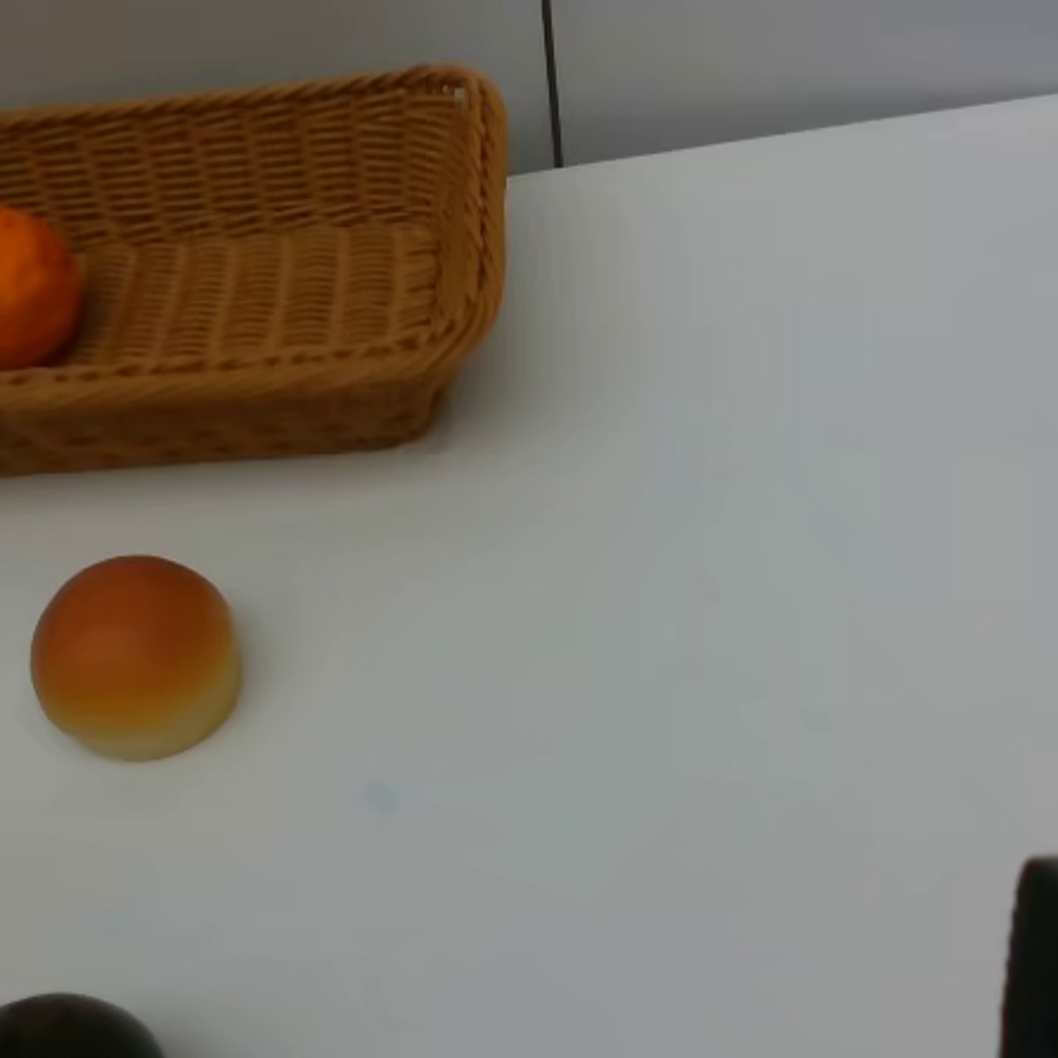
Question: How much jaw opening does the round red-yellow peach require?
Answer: 6.6 cm

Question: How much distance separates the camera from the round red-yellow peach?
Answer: 43.6 cm

